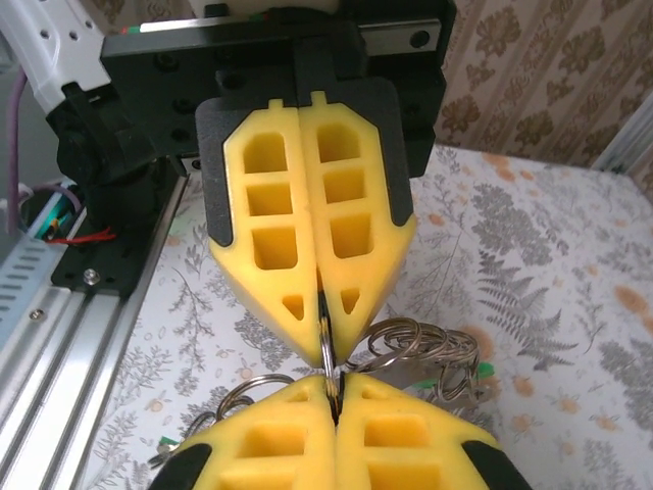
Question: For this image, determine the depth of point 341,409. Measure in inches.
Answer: ~2.9 inches

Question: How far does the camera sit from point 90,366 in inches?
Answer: ~12.5 inches

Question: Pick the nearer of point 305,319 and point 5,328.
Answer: point 305,319

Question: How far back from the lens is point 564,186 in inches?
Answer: ~24.7 inches

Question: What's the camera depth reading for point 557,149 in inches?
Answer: ~29.2 inches

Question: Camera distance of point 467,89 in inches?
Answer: ~25.8 inches

